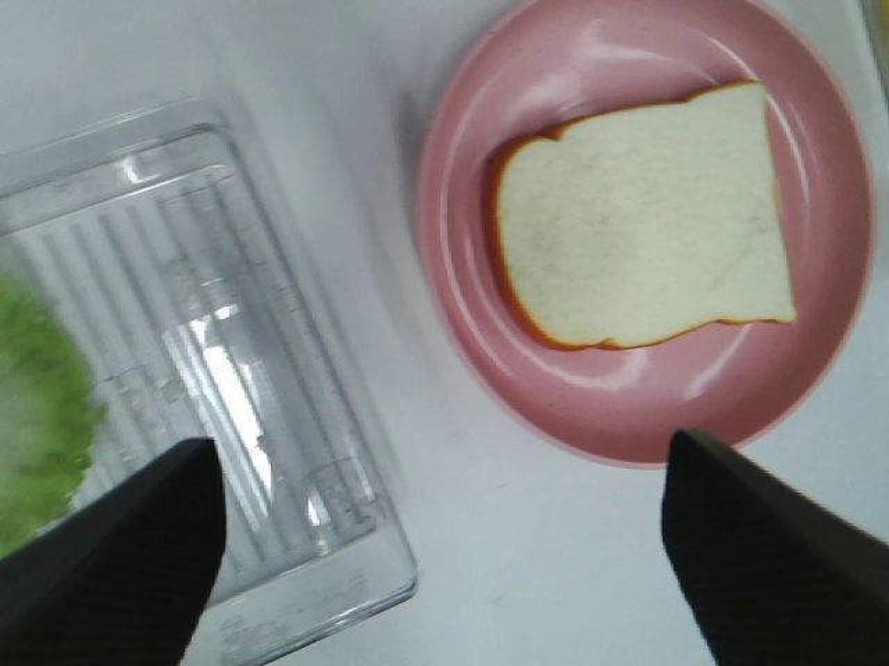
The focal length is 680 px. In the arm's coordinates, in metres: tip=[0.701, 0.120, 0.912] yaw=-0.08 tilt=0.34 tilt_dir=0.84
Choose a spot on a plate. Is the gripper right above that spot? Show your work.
Plate: at (560, 61)
Where the gripper would land: (347, 335)
Offset right in the picture ≈ 0.092 m
Offset up in the picture ≈ 0.120 m
Picture right, in the arm's axes = (cos(yaw), sin(yaw)) = (cos(-0.08), sin(-0.08)) = (0.997, -0.080)
Picture up, in the arm's axes = (-sin(yaw), cos(yaw)) = (0.080, 0.997)
Move = offset right × picture right + offset up × picture up = 0.092 × (0.997, -0.080) + 0.120 × (0.080, 0.997) = (0.101, 0.112) m
New position = tip + move = (0.701, 0.120) + (0.101, 0.112) = (0.802, 0.232) m
Distance to move = √(0.101² + 0.112²) = 0.151 m
Lined up (within 0.02 m)? 0.151 ≥ 0.02, so no
